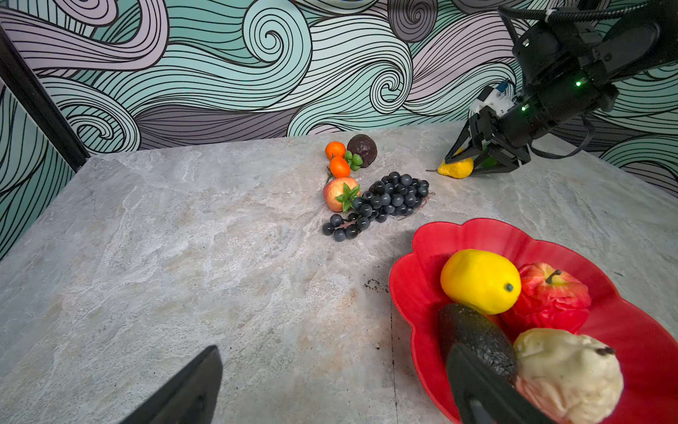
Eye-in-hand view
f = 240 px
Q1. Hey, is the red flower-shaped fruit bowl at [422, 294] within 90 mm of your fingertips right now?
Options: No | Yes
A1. No

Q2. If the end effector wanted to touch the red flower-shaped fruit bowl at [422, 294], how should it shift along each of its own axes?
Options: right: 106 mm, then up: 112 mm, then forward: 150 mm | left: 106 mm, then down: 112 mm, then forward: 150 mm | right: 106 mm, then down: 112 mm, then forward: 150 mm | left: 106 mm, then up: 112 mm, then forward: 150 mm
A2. right: 106 mm, then down: 112 mm, then forward: 150 mm

